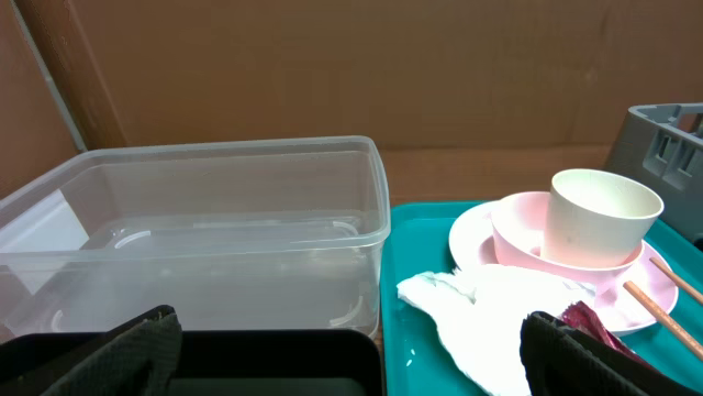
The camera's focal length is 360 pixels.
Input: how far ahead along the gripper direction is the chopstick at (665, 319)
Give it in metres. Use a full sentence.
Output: Measured along the approach axis, the fingertips are short of the chopstick at (665, 319) by 0.119 m.
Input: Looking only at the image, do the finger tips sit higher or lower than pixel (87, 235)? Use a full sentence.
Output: The finger tips are lower in the image.
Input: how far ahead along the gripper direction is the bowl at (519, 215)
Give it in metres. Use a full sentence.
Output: Measured along the approach axis, the fingertips are short of the bowl at (519, 215) by 0.247 m.
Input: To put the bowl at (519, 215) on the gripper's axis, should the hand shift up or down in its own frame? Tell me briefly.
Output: The gripper should go down.
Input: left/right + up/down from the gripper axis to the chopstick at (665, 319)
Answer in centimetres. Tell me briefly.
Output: It's 22.4 cm right and 11.6 cm down.
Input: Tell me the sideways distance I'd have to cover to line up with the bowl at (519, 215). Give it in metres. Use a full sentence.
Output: The lateral offset of the bowl at (519, 215) from the gripper fingertips is 0.169 m right.
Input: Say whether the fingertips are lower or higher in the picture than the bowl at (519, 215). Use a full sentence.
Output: The fingertips are lower in the picture.
